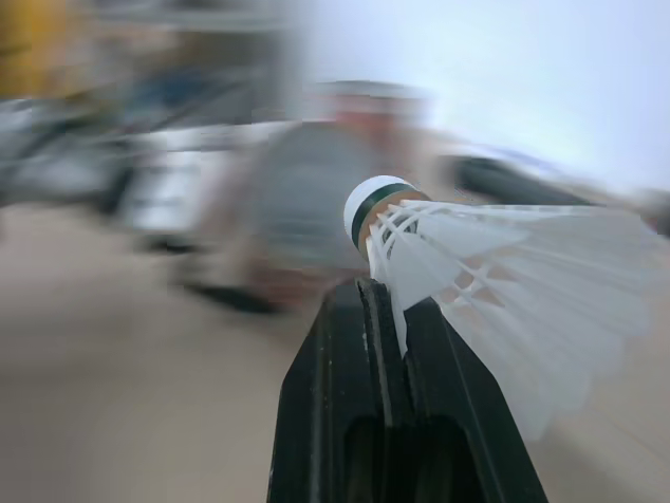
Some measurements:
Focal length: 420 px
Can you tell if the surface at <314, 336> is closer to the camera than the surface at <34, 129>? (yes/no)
Yes
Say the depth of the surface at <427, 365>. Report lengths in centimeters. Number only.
6.2
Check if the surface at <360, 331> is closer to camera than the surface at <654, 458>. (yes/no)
Yes
